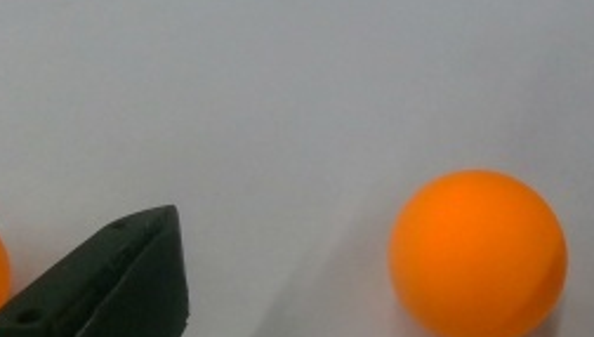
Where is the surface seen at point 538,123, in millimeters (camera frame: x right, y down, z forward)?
(86, -16, 174)

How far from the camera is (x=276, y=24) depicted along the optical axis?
0.740ft

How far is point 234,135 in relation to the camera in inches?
7.04

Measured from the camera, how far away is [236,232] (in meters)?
0.150

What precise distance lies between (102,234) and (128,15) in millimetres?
178

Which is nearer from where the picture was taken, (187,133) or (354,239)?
(354,239)

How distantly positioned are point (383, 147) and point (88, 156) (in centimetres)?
9.6

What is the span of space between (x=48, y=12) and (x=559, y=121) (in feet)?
0.712

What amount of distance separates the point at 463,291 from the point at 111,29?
0.189 meters

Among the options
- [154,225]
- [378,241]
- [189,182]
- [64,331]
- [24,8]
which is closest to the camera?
[64,331]

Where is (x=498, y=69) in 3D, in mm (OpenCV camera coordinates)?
(80, -39, 196)

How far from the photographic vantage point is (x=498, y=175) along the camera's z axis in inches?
4.36

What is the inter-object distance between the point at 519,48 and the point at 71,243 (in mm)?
179

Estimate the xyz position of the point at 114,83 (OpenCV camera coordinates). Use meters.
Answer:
(-0.067, -0.031, 0.202)

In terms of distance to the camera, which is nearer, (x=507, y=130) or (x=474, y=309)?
(x=474, y=309)

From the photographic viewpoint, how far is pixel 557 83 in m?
0.188

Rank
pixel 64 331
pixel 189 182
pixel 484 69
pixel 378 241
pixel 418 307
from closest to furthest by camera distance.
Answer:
pixel 64 331 < pixel 418 307 < pixel 378 241 < pixel 189 182 < pixel 484 69

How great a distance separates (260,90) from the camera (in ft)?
0.639

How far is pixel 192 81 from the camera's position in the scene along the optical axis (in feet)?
0.661

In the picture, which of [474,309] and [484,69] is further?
[484,69]

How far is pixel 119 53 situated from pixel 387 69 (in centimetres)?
10.8

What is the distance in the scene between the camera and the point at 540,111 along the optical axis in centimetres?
17.8

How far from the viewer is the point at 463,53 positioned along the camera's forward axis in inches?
8.06
